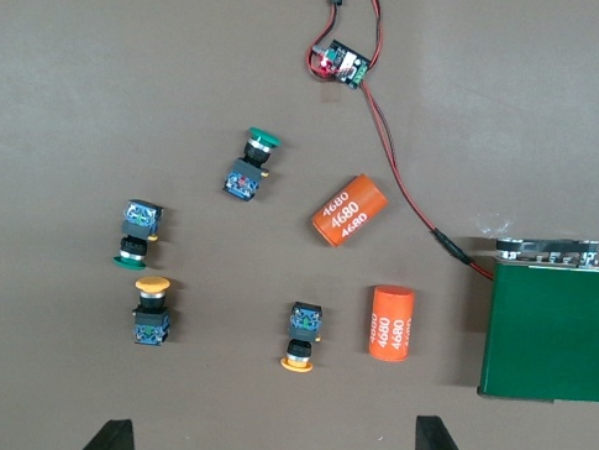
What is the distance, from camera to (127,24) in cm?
55.2

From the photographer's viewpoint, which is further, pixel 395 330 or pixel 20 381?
pixel 20 381

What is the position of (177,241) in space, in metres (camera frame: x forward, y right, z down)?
(0.583, -0.148, 0.021)

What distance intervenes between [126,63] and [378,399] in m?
0.51

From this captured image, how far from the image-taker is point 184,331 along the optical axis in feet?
1.96

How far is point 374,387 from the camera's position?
23.44 inches

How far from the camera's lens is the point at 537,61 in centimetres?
53.7

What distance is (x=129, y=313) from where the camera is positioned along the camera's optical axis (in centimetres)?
59.7

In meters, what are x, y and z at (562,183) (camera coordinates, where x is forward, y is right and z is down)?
(0.553, 0.307, -0.048)

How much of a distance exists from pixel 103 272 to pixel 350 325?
0.31 m

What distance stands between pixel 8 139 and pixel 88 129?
0.321ft

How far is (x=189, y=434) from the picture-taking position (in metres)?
0.61

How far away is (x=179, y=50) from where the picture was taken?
0.55 meters

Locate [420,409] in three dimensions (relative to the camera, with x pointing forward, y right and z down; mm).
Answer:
(596, 155, 236)

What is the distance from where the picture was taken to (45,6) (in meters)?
0.55

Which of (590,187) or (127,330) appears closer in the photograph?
(590,187)

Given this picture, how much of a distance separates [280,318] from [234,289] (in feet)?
0.22

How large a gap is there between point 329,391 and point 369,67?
0.39m

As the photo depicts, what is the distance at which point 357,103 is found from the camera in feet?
1.81

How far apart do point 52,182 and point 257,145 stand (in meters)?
0.26

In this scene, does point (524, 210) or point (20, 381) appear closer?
point (524, 210)
